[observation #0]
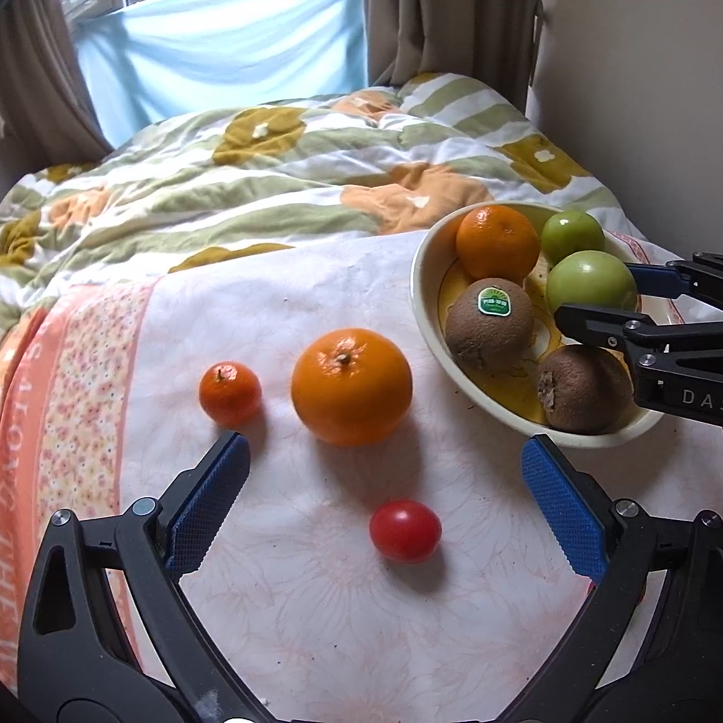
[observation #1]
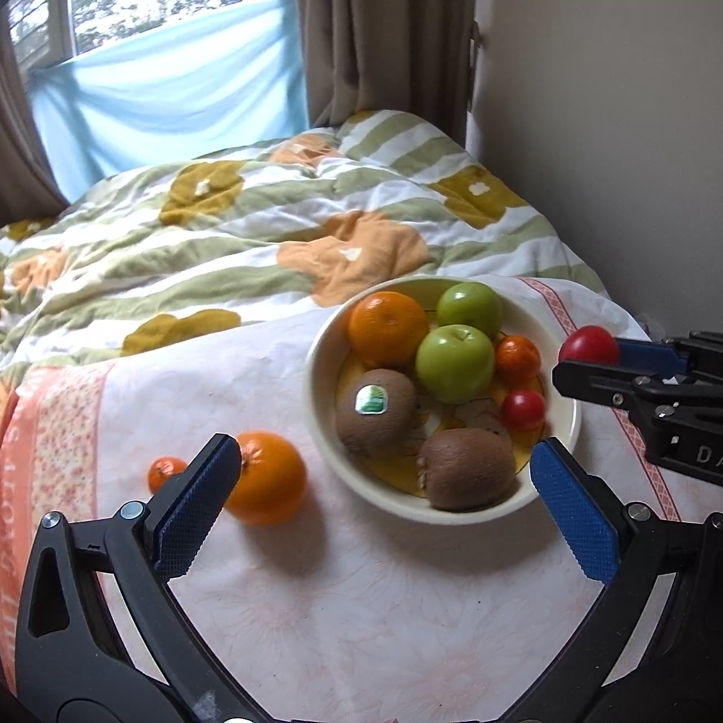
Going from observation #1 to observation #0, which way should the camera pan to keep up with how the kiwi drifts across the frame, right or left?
Right.
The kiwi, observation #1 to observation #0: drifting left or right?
Right.
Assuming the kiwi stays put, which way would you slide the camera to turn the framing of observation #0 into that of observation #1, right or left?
Right.
